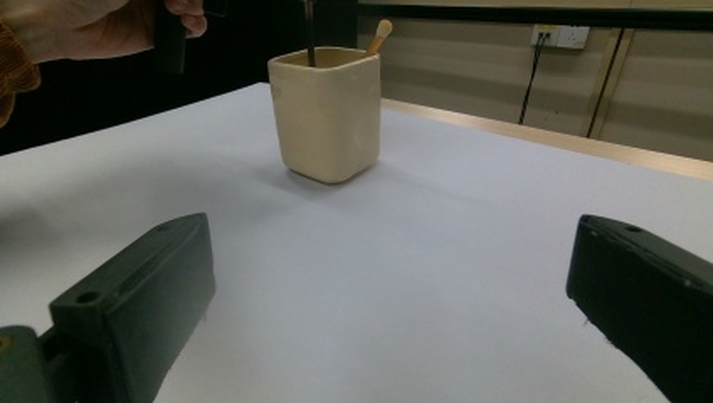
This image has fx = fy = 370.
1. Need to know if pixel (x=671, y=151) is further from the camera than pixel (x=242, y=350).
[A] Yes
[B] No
A
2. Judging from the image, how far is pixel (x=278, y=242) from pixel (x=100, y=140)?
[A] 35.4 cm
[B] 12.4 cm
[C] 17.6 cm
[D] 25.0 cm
A
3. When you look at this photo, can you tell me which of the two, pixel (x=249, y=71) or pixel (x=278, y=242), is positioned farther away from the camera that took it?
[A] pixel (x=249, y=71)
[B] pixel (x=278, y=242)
A
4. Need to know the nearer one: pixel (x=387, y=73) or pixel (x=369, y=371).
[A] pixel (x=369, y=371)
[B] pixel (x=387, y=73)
A
